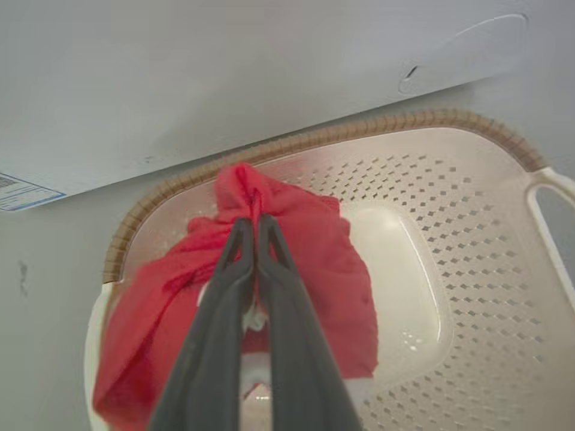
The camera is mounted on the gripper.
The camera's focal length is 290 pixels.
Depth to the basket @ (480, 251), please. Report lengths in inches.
11.3 in or so.
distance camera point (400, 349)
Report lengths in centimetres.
Roughly 32.8 cm.
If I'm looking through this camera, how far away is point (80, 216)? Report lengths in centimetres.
Its depth is about 36.4 cm.
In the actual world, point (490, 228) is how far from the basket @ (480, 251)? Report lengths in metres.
That's roughly 0.028 m.
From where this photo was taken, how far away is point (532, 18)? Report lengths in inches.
Estimated at 10.0 in.
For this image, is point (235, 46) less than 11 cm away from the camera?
nope
